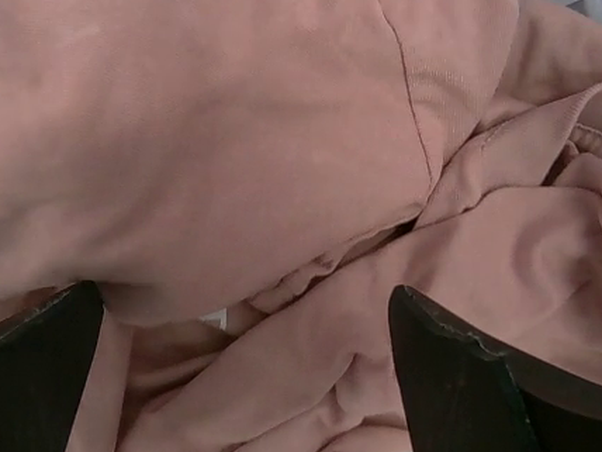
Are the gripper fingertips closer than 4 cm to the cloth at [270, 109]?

No.

